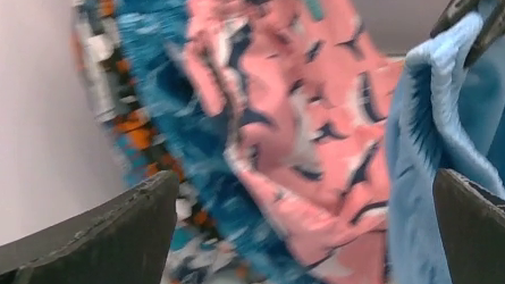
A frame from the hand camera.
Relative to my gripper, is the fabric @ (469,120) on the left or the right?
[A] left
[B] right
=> [B]
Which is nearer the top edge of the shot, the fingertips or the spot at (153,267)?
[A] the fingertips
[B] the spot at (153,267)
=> [A]
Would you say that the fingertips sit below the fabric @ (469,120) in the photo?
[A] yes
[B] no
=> [A]
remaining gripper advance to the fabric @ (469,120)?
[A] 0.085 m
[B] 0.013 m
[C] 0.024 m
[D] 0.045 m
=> [D]
